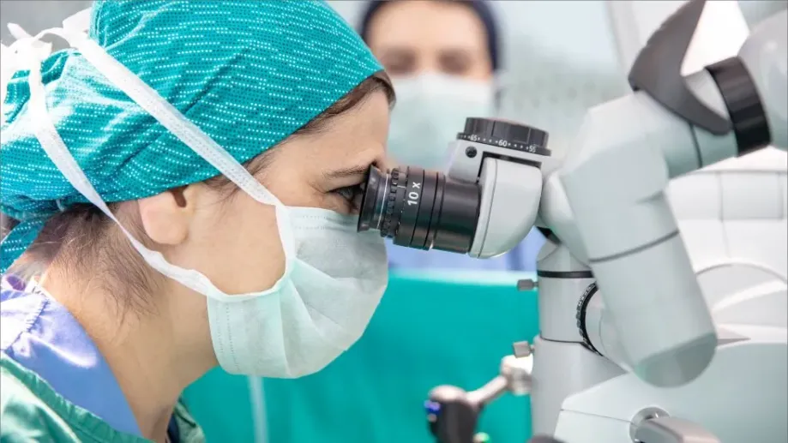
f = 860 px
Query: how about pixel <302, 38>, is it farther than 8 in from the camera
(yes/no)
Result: yes
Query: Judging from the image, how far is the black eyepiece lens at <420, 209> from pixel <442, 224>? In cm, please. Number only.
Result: 1.4
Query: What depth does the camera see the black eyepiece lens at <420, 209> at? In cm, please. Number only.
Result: 46.3
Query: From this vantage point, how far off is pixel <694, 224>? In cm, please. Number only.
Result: 50.2
